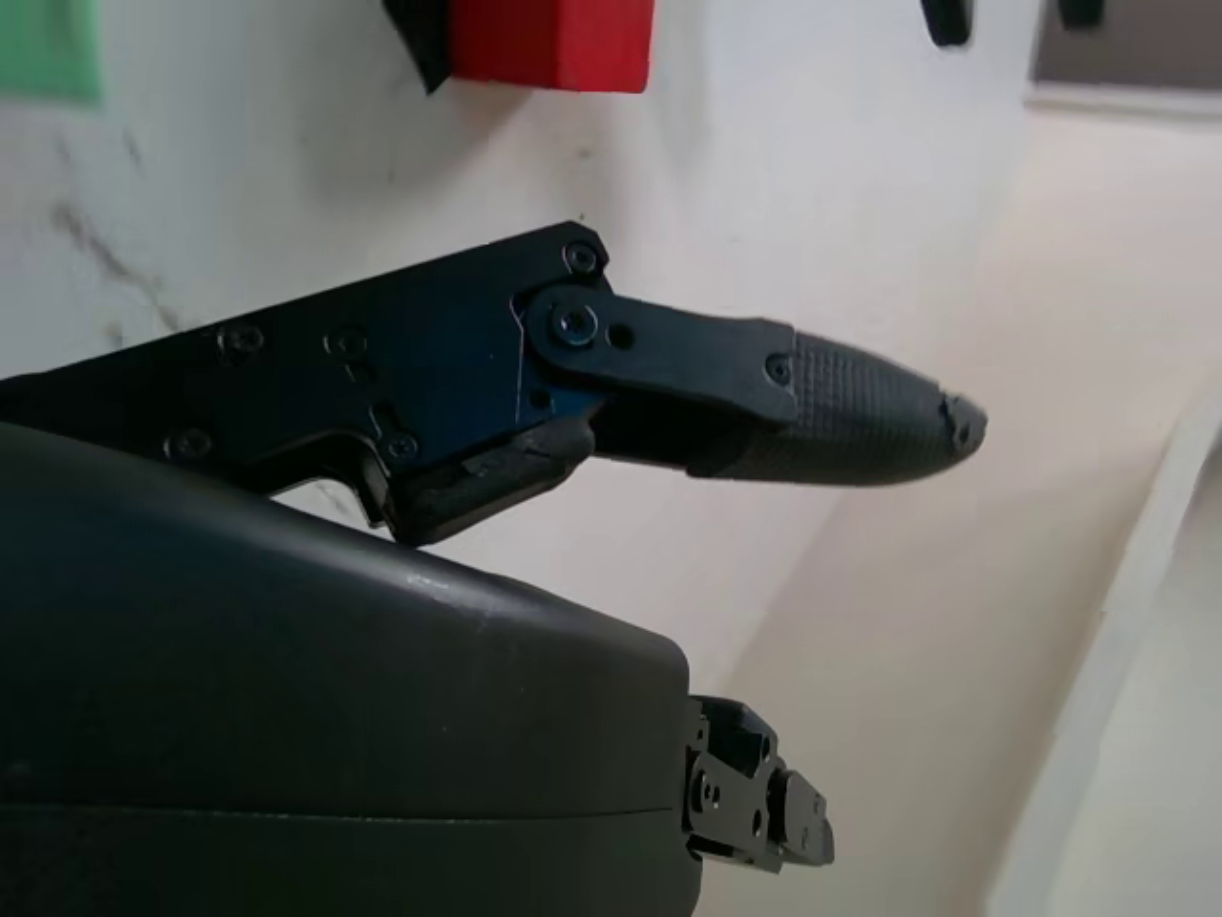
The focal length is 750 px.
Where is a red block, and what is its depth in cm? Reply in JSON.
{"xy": [583, 46], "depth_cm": 21.2}
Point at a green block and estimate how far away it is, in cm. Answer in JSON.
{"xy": [48, 37], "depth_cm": 12.9}
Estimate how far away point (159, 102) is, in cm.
18.5
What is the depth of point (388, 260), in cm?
25.0
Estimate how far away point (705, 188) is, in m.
0.369
